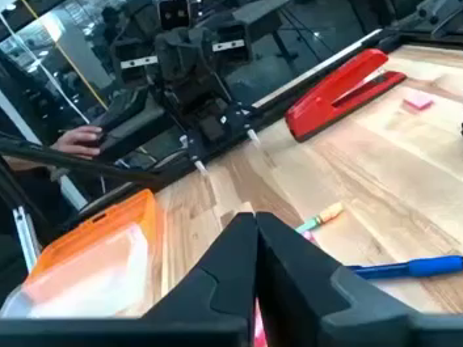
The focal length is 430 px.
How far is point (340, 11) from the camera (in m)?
3.573
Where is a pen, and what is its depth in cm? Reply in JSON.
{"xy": [447, 265], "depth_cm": 29.1}
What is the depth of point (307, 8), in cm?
354.1
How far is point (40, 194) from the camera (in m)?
0.781
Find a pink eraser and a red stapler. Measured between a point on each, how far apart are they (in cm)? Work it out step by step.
Pink eraser: at (417, 98), depth ≈ 53.0 cm
Red stapler: at (357, 83), depth ≈ 60.1 cm
Gap across the image ≈ 6.1 cm
Depth gap = 60.1 - 53.0 = 7.1 cm
Total distance = √(gap across the image² + depth gap²) = √(6.1² + 7.1²) = 9.4 cm
